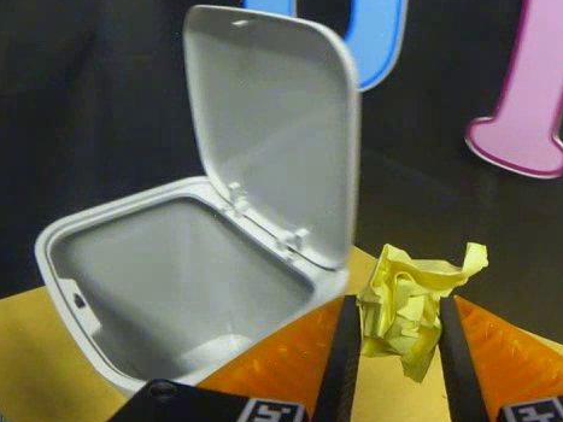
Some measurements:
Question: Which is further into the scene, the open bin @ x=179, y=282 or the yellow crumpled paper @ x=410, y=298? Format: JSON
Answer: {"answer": "open bin"}

